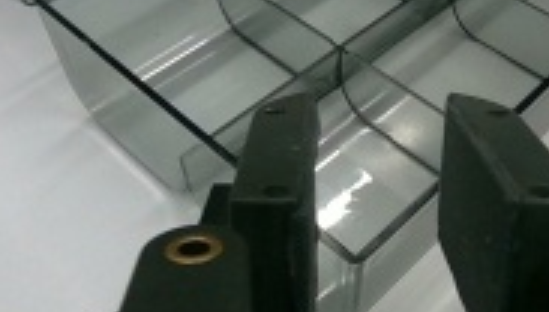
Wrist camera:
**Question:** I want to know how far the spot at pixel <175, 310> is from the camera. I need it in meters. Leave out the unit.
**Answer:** 0.068

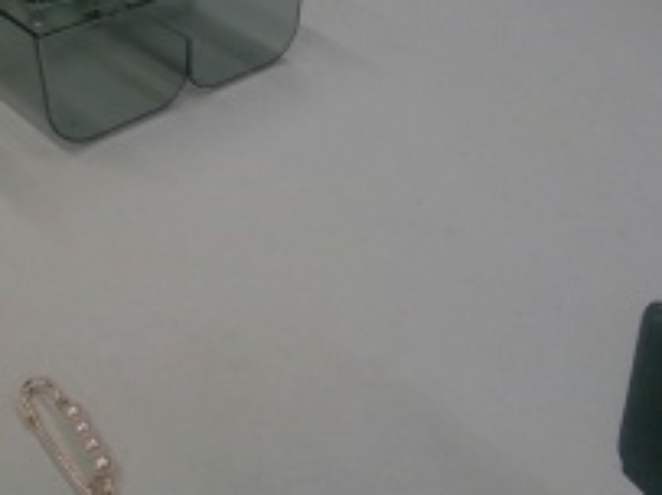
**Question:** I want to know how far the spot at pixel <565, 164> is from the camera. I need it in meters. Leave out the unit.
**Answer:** 0.276

